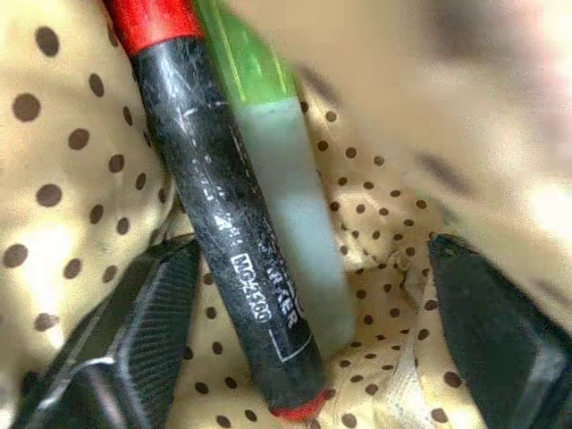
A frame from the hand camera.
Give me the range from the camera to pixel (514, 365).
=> 63 mm.
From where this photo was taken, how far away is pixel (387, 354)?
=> 113 mm.
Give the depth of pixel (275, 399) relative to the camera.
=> 96 mm.
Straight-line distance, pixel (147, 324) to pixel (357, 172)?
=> 96 mm.
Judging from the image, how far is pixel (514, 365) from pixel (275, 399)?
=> 60 mm.
